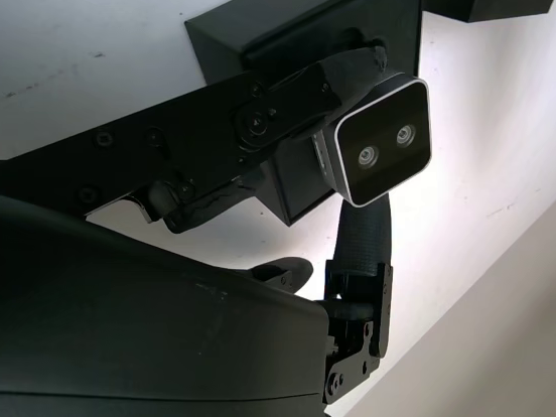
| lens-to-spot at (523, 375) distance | 26.2 inches |
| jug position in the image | Not in view |
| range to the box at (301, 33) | 4.9 inches |
